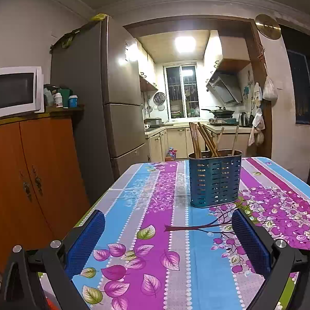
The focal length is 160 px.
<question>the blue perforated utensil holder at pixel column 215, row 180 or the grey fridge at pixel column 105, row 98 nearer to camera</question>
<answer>Going with the blue perforated utensil holder.</answer>
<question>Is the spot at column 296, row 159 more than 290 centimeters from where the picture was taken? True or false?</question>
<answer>False.</answer>
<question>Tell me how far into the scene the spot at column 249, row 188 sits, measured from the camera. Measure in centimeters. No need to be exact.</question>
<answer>Looks like 47 centimeters.</answer>
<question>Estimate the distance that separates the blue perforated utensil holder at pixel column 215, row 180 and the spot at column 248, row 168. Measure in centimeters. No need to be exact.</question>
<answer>37 centimeters</answer>
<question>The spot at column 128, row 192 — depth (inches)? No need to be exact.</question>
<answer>22 inches.</answer>
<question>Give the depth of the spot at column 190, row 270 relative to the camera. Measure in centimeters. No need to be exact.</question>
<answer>22 centimeters from the camera.</answer>
